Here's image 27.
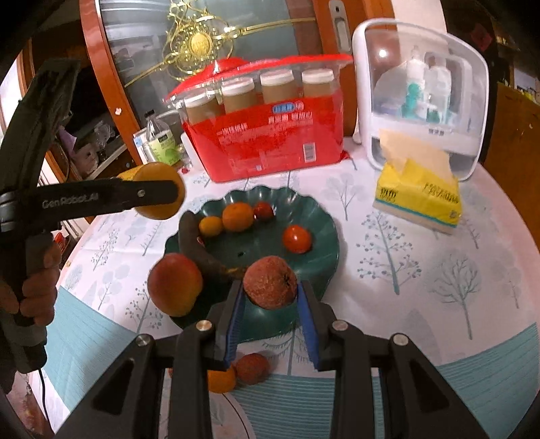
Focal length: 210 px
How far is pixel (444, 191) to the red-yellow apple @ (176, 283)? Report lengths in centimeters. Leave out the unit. 34.7
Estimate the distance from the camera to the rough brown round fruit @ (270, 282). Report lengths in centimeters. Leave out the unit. 10.5
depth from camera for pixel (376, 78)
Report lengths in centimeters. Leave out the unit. 22.8
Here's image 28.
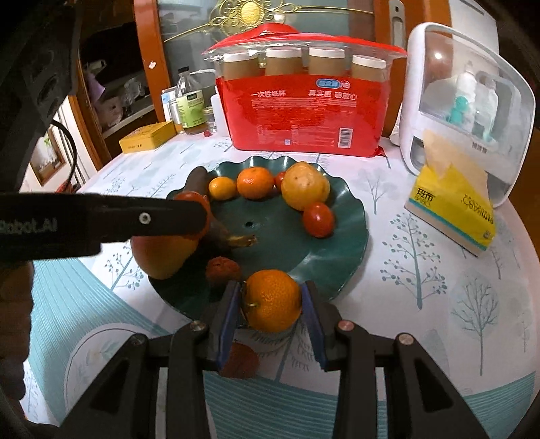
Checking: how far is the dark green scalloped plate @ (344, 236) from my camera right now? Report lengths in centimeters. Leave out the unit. 19.7
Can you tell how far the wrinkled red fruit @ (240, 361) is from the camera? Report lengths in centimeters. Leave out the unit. 11.8
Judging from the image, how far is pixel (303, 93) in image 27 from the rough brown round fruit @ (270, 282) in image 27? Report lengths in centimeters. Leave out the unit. 31.4
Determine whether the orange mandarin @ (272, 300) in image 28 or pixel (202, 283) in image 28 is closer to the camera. orange mandarin @ (272, 300) in image 28
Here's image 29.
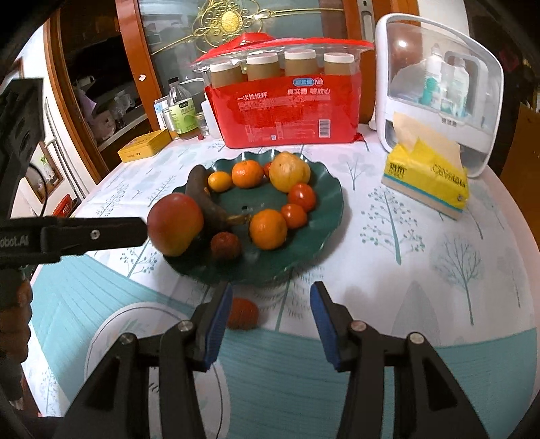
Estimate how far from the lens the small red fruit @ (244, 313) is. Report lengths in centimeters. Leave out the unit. 15.7
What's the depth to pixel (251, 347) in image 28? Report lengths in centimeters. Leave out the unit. 14.7
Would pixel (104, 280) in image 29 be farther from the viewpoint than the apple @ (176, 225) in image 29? yes
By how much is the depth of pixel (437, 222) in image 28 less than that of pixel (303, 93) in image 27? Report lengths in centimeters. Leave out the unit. 8.0
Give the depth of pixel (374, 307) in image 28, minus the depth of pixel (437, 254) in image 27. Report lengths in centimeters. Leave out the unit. -4.6
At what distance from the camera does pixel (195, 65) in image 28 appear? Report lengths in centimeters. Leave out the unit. 43.4
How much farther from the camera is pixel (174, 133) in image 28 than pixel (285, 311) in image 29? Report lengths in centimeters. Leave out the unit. 33.7
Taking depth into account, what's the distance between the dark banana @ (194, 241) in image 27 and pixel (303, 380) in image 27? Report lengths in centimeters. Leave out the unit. 21.2
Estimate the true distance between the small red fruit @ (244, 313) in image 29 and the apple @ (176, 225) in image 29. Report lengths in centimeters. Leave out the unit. 10.6
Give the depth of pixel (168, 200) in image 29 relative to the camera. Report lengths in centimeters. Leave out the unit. 19.5
